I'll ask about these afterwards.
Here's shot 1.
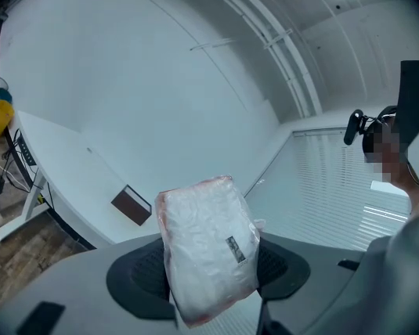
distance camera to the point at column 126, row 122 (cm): 83.3
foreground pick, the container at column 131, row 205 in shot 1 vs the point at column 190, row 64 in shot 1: container at column 131, row 205 in shot 1
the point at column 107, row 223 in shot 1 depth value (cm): 37.8
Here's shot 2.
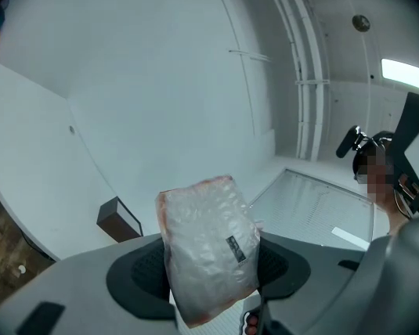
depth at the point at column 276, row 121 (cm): 148.8
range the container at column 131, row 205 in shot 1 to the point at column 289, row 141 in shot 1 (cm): 155.5
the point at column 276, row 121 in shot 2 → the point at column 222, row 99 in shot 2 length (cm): 99.6
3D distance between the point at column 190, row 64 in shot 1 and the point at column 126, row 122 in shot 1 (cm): 85.1
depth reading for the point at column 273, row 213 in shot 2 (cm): 94.4
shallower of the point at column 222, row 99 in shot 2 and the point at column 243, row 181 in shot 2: point at column 222, row 99 in shot 2
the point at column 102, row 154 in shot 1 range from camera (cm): 77.5
